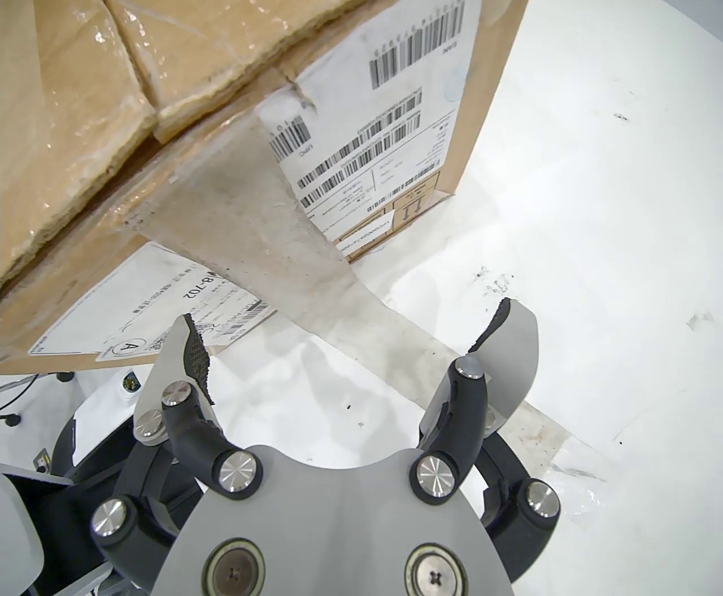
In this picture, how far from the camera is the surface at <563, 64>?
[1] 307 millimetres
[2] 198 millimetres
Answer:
[2] 198 millimetres
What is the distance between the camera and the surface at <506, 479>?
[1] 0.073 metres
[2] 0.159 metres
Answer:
[1] 0.073 metres
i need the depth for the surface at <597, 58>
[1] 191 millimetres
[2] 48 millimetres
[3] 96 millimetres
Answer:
[1] 191 millimetres
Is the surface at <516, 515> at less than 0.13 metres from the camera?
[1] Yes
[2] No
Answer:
[1] Yes
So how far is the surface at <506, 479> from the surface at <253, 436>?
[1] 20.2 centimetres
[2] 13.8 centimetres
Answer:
[1] 20.2 centimetres
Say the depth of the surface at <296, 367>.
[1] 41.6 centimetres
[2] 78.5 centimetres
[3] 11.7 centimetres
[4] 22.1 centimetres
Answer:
[4] 22.1 centimetres
